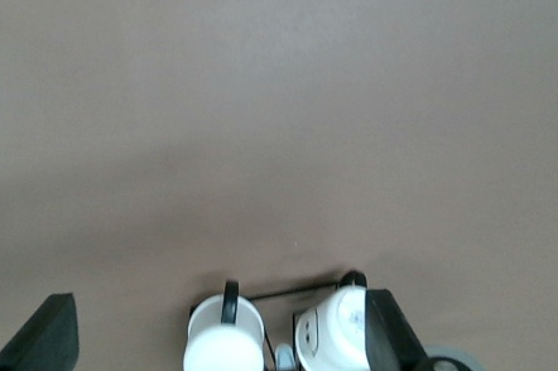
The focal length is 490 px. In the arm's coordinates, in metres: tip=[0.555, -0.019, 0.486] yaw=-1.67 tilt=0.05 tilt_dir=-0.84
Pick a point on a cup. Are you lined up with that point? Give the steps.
Cup: pixel (224, 362)
Going straight down, the gripper lands at: (231, 139)
Error right in the image: about -0.010 m
Error up in the image: about -0.222 m
Image right, in the arm's axes = (cos(yaw), sin(yaw)) = (cos(-1.67), sin(-1.67)) = (-0.099, -0.995)
Image up, in the arm's axes = (-sin(yaw), cos(yaw)) = (0.995, -0.099)
Move = error right * image right + error up * image up = -0.010 * (-0.099, -0.995) + (-0.222) * (0.995, -0.099) = (-0.220, 0.032) m
Goal = tip + move = (0.555, -0.019) + (-0.220, 0.032) = (0.335, 0.013) m
Length of the move = sqrt((-0.220)^2 + 0.032^2) = 0.222 m
Lined up (within 0.02 m)? 0.222 >= 0.02, so no
